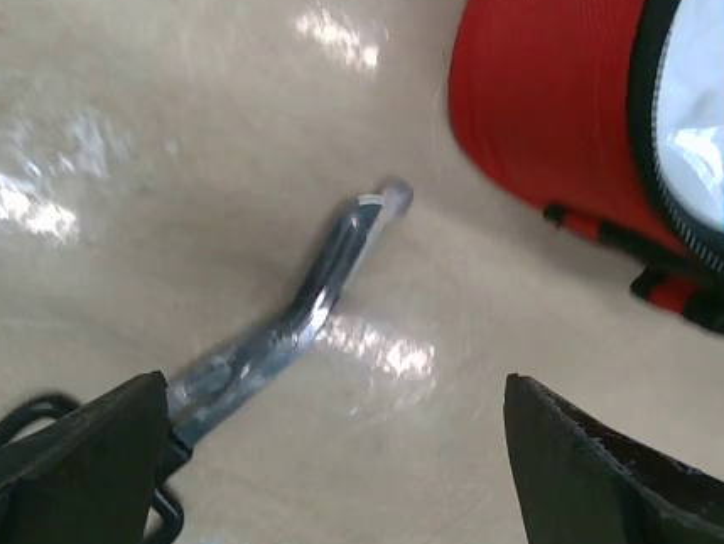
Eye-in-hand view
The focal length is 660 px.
[request] Which is nearer to the camera, would you say: the spot at pixel (446, 163) or the spot at pixel (702, 249)?
[reply] The spot at pixel (702, 249).
[request] Report the depth value at the spot at pixel (517, 124). [millimeters]
[reply] 148 mm.
[request] So how far away from us is the spot at pixel (547, 337) in this picture in millimeters?
[reply] 215 mm.
[request] How far away does the spot at pixel (255, 367) sit from the point where this was shot in millimeters?
[reply] 192 mm.
